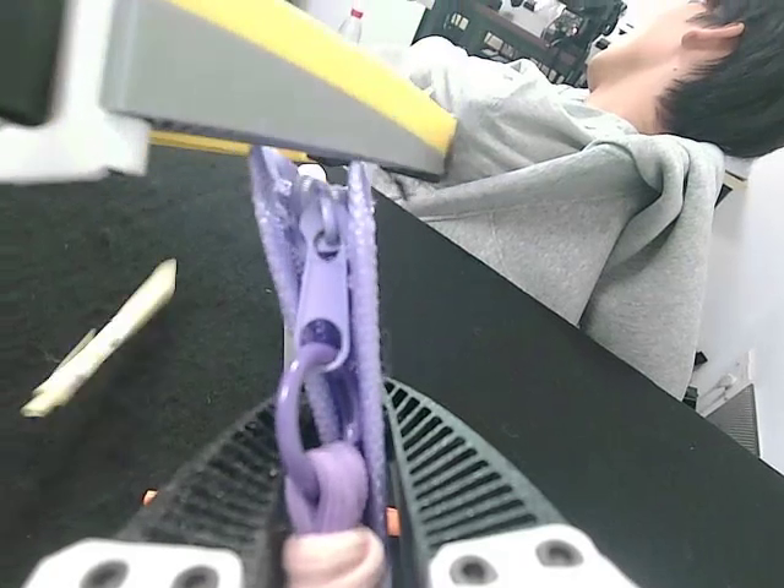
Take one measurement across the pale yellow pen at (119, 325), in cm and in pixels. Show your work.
Actual span ≈ 12.9 cm
Edges: (28, 416), (175, 271)
Apparent span = √((175 − 28)² + (416 − 271)²) = 206 px
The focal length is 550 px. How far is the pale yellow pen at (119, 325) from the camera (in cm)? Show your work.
Depth = focal length × actual span ÷ apparent span = 550 × 12.9 ÷ 206 = 34.4 cm
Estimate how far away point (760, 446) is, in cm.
106.4
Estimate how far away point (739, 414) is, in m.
1.198
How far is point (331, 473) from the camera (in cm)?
9.5
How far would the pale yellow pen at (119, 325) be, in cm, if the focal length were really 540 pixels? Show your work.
Depth = focal length × actual span ÷ apparent span = 540 × 12.9 ÷ 206 = 33.8 cm
